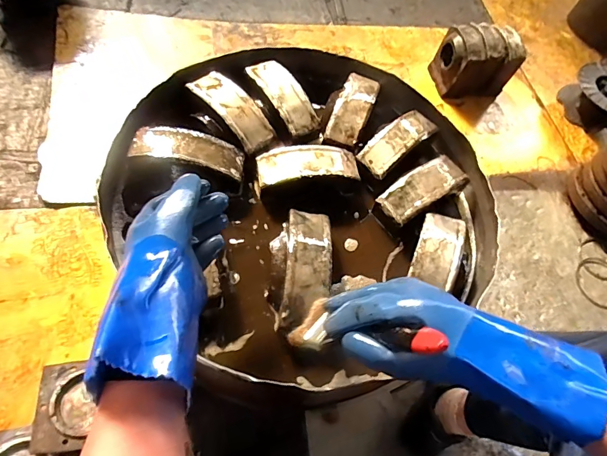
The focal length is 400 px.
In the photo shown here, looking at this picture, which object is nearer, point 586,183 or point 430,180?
point 430,180

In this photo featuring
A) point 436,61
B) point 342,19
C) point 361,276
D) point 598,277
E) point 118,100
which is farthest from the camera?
point 342,19

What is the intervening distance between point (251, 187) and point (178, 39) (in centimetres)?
91.9

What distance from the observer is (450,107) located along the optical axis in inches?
50.35

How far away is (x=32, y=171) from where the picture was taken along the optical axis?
1011 mm

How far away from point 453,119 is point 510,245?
18.44 inches

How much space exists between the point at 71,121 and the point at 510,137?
4.266ft

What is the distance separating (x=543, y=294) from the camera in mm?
1012

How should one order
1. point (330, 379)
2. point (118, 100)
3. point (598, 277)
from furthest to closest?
point (118, 100), point (598, 277), point (330, 379)

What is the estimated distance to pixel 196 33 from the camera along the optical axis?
4.369 feet

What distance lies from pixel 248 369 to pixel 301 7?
1384 mm

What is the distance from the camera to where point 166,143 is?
58.7cm

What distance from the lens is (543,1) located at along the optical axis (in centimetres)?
166.8

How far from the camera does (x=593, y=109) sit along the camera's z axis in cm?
131.4

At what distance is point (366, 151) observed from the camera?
661 mm

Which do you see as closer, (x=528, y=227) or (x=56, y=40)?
(x=528, y=227)

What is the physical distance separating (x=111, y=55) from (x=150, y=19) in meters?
0.192

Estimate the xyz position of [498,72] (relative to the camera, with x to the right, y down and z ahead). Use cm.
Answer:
(61.7, -49.1, 126.0)

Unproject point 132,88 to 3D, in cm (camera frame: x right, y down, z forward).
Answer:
(-52.1, -42.4, 121.2)

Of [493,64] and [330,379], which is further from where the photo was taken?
[493,64]

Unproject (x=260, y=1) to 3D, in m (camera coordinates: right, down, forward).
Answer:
(-0.158, -0.829, 1.465)

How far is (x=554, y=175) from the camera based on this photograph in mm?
1159

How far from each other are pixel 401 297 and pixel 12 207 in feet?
3.297
